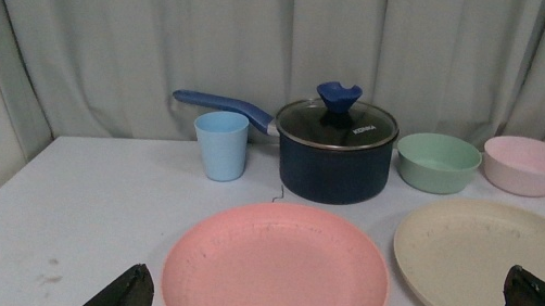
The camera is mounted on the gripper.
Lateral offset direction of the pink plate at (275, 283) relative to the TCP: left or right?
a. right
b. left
b.
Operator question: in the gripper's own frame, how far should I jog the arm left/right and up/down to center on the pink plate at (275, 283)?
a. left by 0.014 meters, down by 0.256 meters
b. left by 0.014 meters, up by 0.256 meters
a.
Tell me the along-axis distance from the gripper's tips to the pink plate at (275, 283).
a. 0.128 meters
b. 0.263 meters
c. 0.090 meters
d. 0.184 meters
b.
